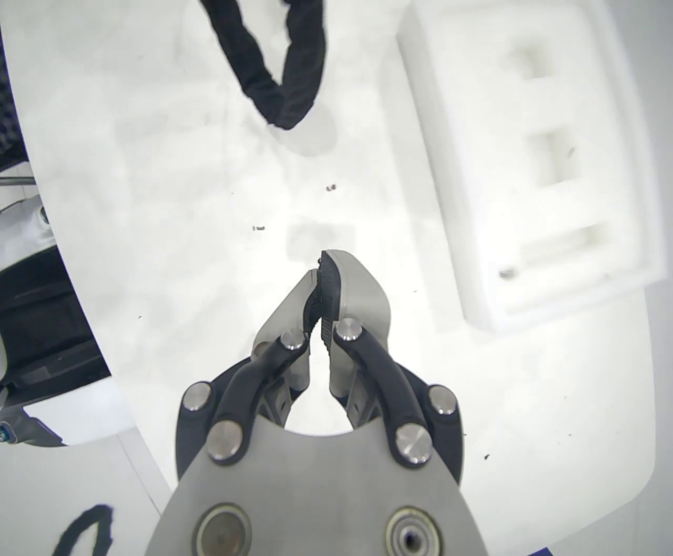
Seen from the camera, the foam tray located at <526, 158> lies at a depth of 216 millimeters.
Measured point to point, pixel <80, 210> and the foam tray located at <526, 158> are 441 millimeters apart.
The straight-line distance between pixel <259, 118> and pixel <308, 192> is 86 millimeters.
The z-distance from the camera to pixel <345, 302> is 94 millimeters.
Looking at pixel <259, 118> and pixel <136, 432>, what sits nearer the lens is pixel <259, 118>.
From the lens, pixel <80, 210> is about 250 millimeters away.
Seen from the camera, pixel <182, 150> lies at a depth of 245 millimeters.
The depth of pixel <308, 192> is 248 millimeters.
